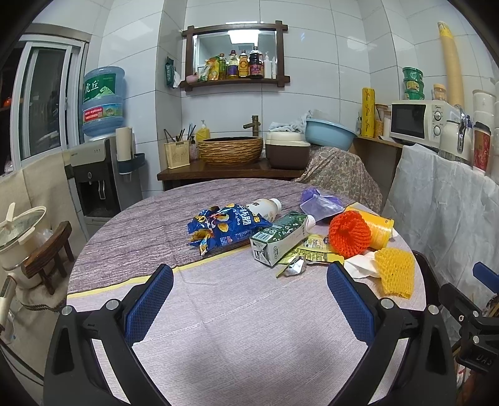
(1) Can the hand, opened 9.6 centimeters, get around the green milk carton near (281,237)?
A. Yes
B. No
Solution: A
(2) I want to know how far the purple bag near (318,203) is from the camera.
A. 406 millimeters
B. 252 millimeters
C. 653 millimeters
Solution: A
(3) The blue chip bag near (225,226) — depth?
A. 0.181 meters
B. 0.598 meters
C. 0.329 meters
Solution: C
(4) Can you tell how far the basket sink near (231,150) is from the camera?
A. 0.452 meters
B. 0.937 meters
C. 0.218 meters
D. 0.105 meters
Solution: B
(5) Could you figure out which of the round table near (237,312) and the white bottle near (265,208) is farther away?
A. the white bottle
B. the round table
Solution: A
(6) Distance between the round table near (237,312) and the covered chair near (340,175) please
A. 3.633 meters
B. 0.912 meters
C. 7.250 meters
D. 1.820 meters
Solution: B
